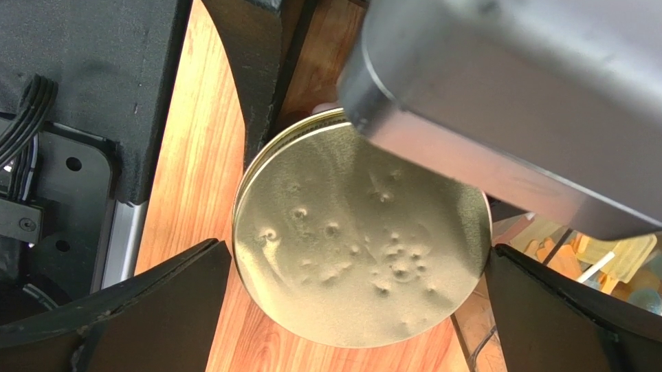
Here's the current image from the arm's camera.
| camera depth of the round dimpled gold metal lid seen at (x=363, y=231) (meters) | 0.139 |
